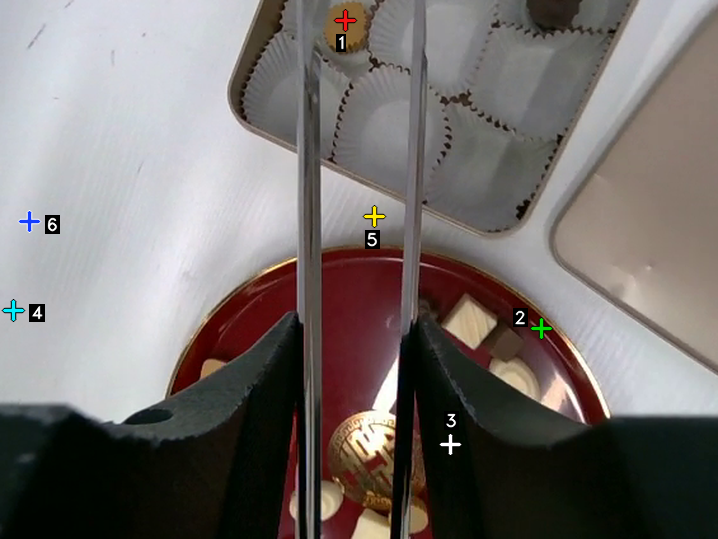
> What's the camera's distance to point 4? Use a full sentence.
Point 4 sits 38.9 cm from the camera.
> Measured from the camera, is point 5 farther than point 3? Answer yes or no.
yes
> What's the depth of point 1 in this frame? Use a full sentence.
Measured from the camera, point 1 is 30.3 cm away.
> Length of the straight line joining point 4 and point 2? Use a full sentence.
Point 4 and point 2 are 39.2 cm apart.
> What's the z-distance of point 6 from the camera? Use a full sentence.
Point 6 has a depth from the camera of 37.9 cm.
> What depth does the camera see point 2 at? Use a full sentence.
The depth of point 2 is 30.1 cm.
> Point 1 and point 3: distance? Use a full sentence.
Measured in 3D, the distance from point 1 to point 3 is 28.7 cm.
